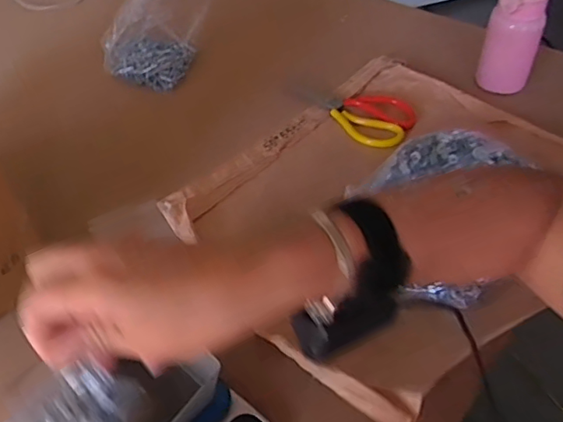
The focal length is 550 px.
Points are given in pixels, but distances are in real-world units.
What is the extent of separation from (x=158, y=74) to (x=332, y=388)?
623mm

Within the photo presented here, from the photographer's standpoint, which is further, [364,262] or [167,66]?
[167,66]

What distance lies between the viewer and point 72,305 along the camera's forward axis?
28.1cm

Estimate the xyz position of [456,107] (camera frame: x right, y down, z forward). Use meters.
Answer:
(0.275, -0.162, 0.869)

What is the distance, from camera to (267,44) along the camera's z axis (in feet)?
3.33

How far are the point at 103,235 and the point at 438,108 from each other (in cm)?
55.4

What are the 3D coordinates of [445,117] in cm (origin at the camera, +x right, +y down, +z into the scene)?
(26.3, -14.9, 88.6)

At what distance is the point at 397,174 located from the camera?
73.9cm

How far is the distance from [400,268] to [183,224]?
1.432 ft

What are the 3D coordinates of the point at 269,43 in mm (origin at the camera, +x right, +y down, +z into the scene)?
(-24, -311, 1017)

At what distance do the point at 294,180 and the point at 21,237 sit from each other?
355 mm

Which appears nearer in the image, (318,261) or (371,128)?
(318,261)

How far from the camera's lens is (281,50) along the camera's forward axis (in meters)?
1.01

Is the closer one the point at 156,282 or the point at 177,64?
the point at 156,282

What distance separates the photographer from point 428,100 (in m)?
0.89

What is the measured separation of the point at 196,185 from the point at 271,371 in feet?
0.98

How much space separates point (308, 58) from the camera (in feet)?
3.30

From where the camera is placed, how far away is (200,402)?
0.50m

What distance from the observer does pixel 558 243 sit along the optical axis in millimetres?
355

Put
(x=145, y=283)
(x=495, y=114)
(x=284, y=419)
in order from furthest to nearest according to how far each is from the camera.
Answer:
(x=495, y=114), (x=284, y=419), (x=145, y=283)

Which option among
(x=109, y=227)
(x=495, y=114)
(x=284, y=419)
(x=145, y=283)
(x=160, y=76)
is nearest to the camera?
(x=145, y=283)

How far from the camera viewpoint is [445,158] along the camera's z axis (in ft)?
2.40

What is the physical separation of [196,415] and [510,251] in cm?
32.0
